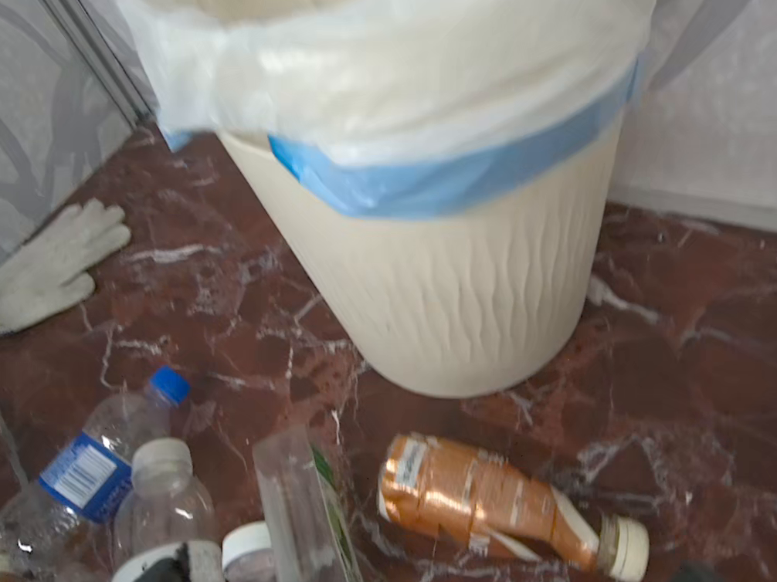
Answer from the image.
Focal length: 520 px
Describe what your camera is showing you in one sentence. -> A cream-coloured bin with a white liner stands on a reddish-brown marbled floor, with several empty-looking bottles, a clear plastic container and a pale glove lying around it.
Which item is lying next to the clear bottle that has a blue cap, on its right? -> A clear bottle with a white cap
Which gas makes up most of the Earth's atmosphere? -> Nitrogen
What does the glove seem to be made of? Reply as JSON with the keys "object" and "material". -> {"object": "glove", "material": "fabric"}
